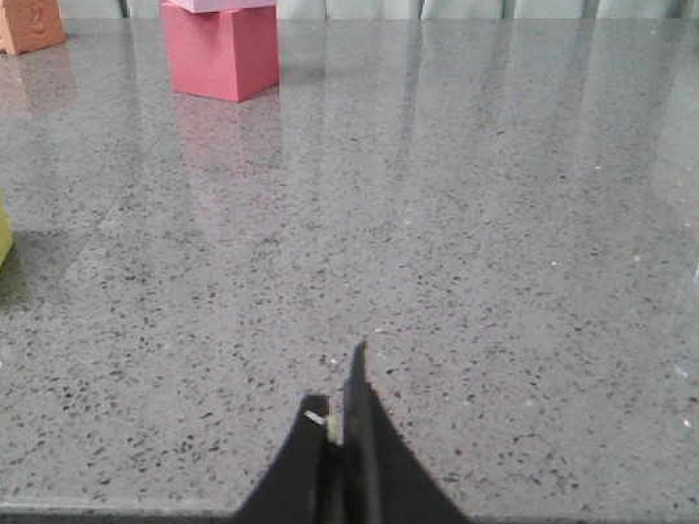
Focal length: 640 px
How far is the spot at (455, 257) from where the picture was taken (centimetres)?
The depth is 28.7 centimetres.

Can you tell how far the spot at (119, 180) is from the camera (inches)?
Approximately 13.9 inches.

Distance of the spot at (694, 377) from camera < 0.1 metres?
no

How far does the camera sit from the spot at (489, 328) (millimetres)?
The spot at (489, 328) sits about 243 millimetres away.

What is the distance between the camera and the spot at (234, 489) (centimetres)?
18.0 centimetres, roughly.

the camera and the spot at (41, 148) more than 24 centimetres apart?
yes

